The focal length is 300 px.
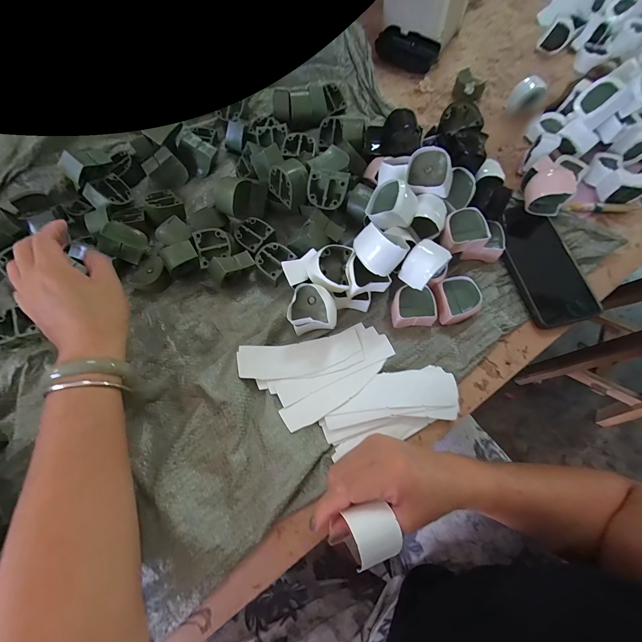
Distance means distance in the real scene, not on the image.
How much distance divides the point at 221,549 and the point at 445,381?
26.6 cm

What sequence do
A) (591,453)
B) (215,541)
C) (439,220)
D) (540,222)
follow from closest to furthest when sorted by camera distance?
(215,541)
(439,220)
(540,222)
(591,453)

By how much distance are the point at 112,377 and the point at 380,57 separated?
2.155ft

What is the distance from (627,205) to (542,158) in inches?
5.21

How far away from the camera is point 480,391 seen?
0.329 m

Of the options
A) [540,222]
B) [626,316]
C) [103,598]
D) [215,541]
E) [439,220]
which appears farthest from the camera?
[626,316]

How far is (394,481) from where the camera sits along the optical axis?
232 mm

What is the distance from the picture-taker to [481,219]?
0.337 metres

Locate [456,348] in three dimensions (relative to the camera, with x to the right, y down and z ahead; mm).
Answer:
(151, 30, 338)

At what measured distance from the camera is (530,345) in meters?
0.345

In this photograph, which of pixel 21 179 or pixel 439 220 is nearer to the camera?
pixel 439 220

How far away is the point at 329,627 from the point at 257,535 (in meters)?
0.229

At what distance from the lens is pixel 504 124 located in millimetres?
489

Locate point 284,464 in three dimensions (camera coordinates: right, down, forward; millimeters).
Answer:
(-35, 140, 294)

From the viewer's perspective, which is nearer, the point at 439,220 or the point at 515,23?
the point at 439,220

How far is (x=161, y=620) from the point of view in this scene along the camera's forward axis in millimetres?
255

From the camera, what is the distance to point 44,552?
19.7cm

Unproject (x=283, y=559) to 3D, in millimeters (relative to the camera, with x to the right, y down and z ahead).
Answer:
(-35, 222, 282)

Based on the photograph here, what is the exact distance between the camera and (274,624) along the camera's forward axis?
1.221ft

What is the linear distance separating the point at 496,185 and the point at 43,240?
482 mm

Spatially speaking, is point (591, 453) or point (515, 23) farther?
point (591, 453)

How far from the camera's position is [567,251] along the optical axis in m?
0.377

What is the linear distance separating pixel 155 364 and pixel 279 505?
0.655 feet
